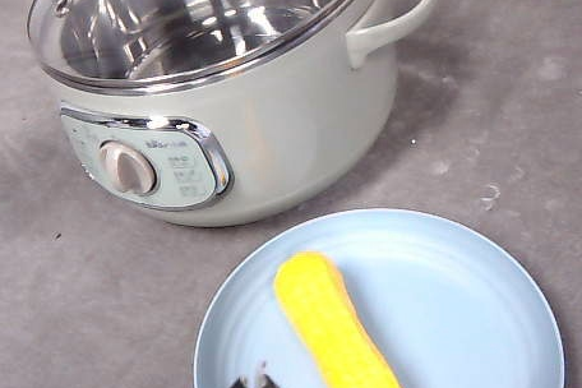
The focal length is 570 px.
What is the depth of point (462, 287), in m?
0.352
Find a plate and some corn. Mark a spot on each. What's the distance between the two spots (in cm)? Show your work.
Plate: at (474, 346), depth ≈ 33.1 cm
Corn: at (343, 349), depth ≈ 32.2 cm
Gap in the image plane ≈ 7.6 cm
Depth gap = 33.1 − 32.2 = 0.9 cm
Distance = √(gap in the image plane² + depth gap²) = √(7.6² + 0.9²) = 7.7 cm
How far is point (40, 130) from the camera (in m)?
0.557
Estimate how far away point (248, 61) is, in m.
0.308
